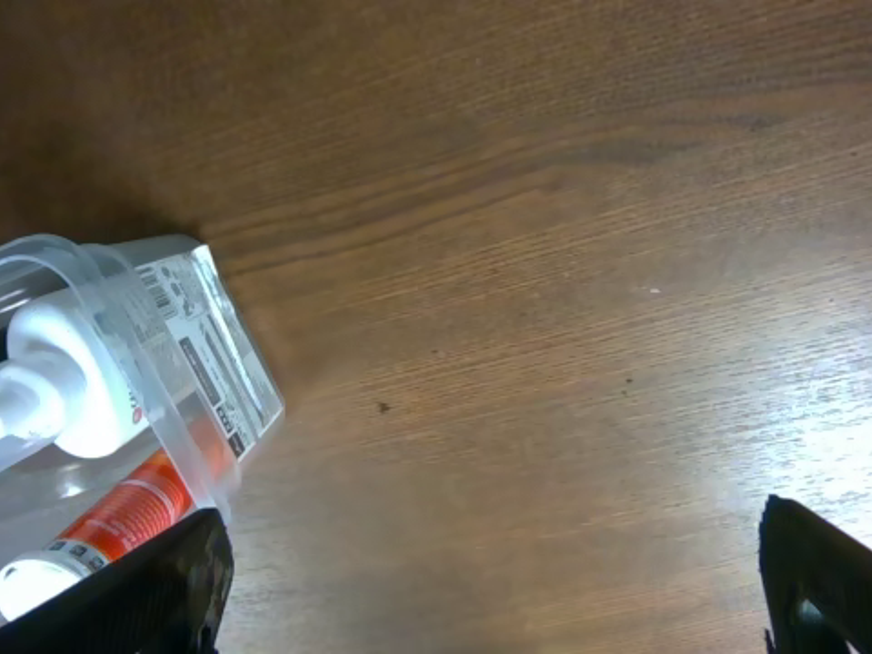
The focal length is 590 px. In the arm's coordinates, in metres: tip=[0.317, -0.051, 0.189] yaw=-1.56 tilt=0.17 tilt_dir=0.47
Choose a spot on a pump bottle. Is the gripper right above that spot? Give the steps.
Pump bottle: pixel (59, 373)
Going straight down, the gripper lands at: (504, 286)
Error right in the image ≈ -0.148 m
Error up in the image ≈ -0.011 m
Image right, in the arm's axes = (cos(yaw), sin(yaw)) = (cos(-1.56), sin(-1.56)) = (0.011, -1.000)
Image up, in the arm's axes = (-sin(yaw), cos(yaw)) = (1.000, 0.011)
Move = error right × image right + error up × image up = -0.148 × (0.011, -1.000) + (-0.011) × (1.000, 0.011) = (-0.013, 0.148) m
Goal = tip + move = (0.317, -0.051) + (-0.013, 0.148) = (0.304, 0.097) m
Distance to move = √((-0.013)² + 0.148²) = 0.149 m
Lined up (within 0.02 m)? 0.149 ≥ 0.02, so no
